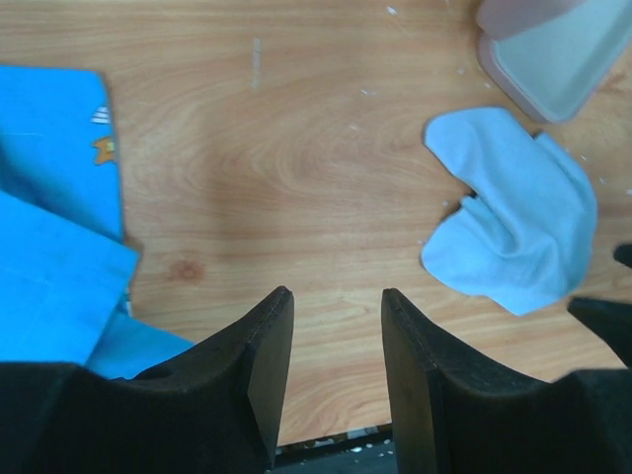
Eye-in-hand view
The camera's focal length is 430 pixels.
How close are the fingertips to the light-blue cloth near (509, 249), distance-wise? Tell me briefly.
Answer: It's 147 millimeters.
